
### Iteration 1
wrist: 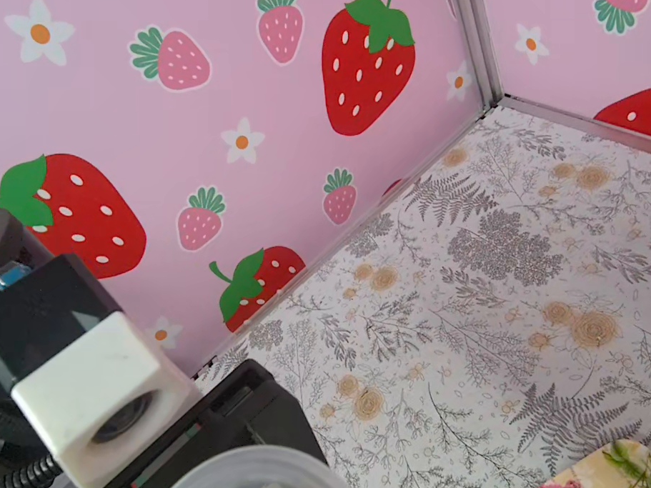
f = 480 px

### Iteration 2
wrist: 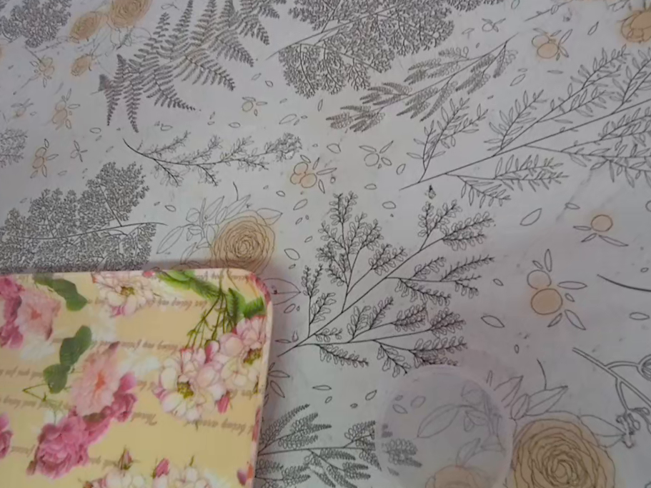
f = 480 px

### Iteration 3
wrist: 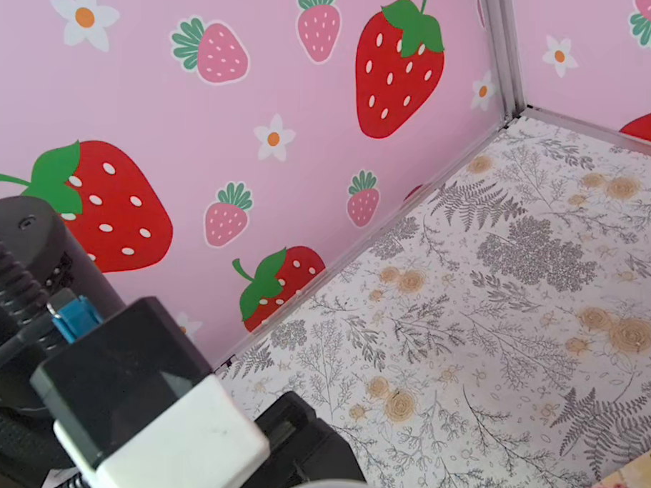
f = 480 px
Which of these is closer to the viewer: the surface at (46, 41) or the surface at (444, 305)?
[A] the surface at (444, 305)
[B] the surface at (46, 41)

B

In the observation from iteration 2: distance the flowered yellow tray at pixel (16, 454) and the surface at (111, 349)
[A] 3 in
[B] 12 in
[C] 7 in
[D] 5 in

A

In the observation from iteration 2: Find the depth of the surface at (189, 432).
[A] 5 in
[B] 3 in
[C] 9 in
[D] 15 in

C

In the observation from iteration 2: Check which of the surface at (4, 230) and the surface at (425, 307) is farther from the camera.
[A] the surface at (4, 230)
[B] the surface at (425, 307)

A

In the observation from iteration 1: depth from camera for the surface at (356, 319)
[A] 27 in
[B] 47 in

A

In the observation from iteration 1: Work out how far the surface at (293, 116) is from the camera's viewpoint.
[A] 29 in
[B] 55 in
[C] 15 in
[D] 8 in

A

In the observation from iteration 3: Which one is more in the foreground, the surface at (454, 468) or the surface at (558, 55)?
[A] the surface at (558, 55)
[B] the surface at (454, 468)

B

